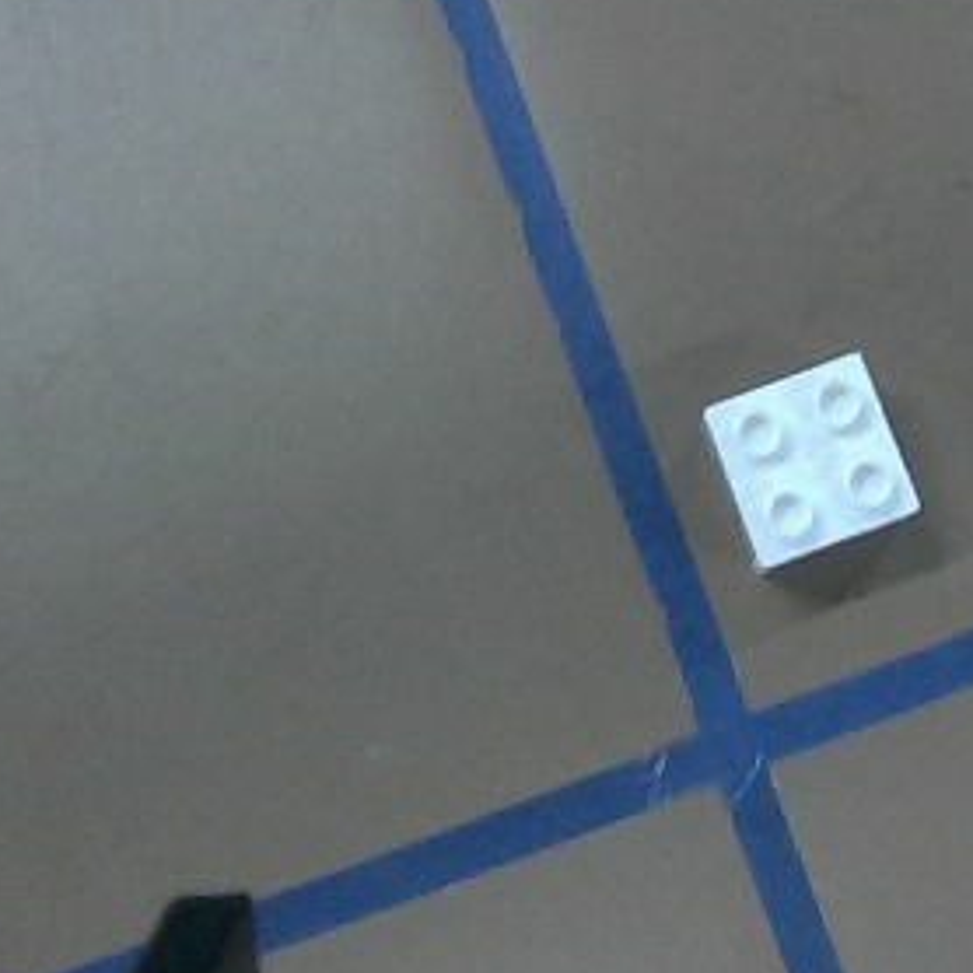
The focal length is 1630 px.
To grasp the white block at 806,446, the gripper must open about 1.2 in.
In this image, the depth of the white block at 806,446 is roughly 12.0 in.
